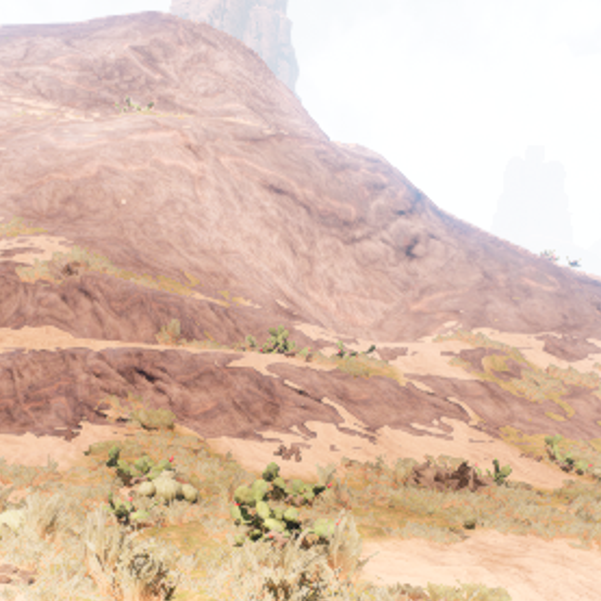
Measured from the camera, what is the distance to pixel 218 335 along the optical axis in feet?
46.7

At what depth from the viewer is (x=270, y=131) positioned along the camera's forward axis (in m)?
25.1

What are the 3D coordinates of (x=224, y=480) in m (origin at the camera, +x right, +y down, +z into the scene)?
(-0.86, 2.07, 7.68)

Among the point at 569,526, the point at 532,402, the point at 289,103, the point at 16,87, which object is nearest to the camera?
the point at 569,526

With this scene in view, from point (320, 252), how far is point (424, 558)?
16.8m

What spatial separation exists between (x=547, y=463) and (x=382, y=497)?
16.1ft

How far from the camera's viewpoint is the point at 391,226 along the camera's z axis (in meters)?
24.3

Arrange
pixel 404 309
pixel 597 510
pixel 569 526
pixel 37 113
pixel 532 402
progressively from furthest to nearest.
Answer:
1. pixel 37 113
2. pixel 404 309
3. pixel 532 402
4. pixel 597 510
5. pixel 569 526

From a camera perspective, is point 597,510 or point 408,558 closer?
point 408,558

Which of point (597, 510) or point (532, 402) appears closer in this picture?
point (597, 510)

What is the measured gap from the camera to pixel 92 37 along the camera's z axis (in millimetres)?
38628

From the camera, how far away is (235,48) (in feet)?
144

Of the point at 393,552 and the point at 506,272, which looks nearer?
the point at 393,552

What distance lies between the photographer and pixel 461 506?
707 cm

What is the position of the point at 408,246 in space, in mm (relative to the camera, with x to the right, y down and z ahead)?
(3670, -1644, 23986)

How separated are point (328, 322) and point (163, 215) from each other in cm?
517

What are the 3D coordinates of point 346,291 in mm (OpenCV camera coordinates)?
(1409, -126, 21493)

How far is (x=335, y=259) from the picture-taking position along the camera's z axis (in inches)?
867

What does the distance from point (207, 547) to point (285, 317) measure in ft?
39.8

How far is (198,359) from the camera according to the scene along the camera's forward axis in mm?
11202

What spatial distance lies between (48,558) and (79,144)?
57.9ft

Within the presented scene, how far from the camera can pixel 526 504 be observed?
24.9 ft

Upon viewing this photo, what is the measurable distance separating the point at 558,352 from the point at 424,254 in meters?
6.05
